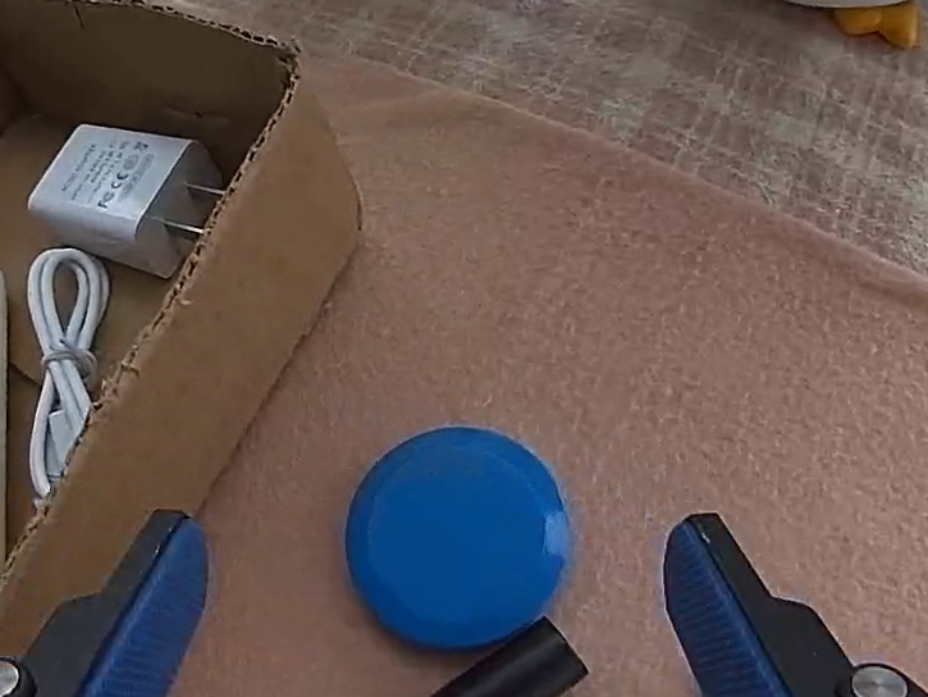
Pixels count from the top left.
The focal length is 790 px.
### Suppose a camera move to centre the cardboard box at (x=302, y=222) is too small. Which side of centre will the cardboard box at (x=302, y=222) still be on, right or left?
left

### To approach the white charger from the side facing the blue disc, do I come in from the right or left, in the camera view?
right

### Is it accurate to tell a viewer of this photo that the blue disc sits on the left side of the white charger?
no

